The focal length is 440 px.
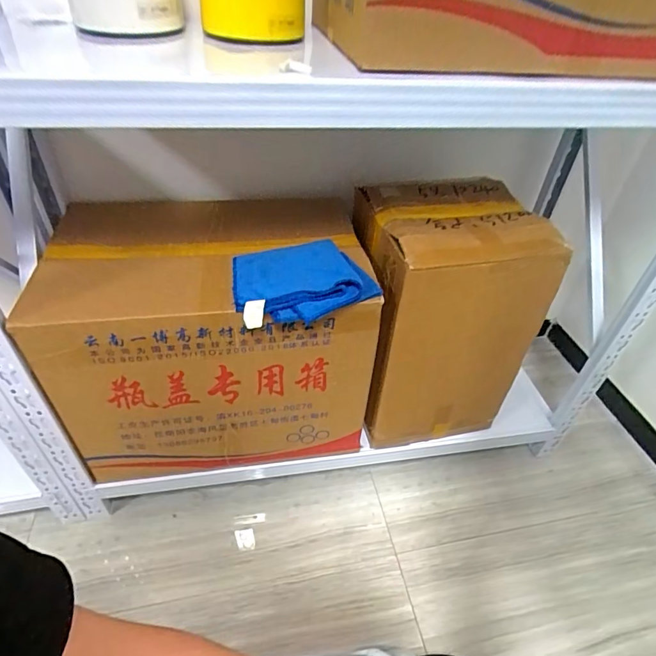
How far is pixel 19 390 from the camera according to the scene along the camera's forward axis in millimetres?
742

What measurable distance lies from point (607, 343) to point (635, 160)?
597 millimetres

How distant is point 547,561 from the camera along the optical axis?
1.02 meters

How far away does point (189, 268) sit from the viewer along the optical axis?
0.80 metres

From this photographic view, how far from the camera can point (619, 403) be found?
1279 mm

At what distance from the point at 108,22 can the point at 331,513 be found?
3.439ft

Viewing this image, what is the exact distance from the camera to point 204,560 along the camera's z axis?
3.240 feet

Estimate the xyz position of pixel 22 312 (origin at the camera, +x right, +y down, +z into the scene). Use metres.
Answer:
(-0.456, -0.022, 0.661)

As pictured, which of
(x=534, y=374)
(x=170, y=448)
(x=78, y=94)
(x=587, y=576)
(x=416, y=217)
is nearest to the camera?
(x=78, y=94)

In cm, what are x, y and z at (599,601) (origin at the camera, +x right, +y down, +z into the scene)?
(59.4, 60.0, 96.8)

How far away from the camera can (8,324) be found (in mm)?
654

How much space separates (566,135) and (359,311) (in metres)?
0.68

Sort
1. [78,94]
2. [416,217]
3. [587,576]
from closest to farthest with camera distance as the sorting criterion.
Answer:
[78,94], [416,217], [587,576]

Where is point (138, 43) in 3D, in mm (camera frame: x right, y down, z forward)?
(-270, -406, 631)

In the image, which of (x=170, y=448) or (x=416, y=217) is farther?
(x=170, y=448)

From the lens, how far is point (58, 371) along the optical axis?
0.73 metres

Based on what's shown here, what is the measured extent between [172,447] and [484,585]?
2.437ft

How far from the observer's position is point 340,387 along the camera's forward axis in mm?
858

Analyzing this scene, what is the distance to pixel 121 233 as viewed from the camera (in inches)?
37.28

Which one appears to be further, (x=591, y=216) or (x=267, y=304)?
(x=591, y=216)

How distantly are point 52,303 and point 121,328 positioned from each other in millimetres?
113

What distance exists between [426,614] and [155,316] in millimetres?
816

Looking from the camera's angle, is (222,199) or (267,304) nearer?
(267,304)
